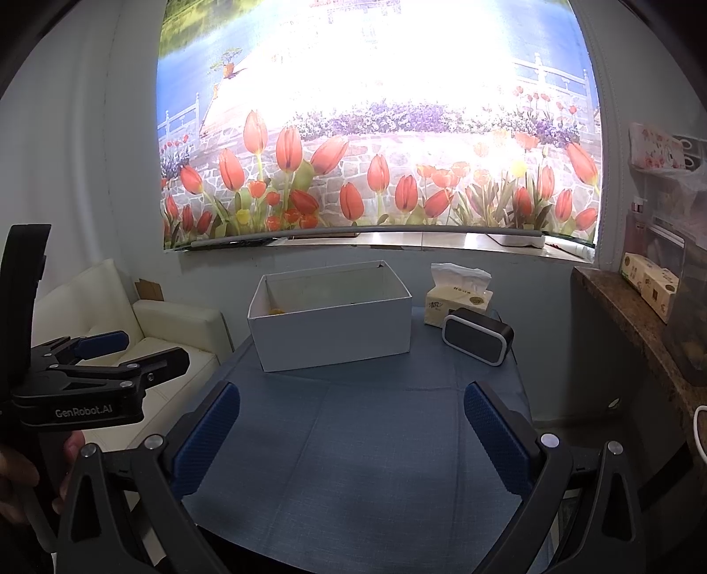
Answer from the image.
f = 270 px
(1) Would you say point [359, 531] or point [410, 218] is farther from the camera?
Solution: Point [410, 218] is further.
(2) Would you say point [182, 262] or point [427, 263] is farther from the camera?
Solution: Point [182, 262] is further.
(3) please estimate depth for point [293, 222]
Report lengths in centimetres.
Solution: 72.9 centimetres or so.
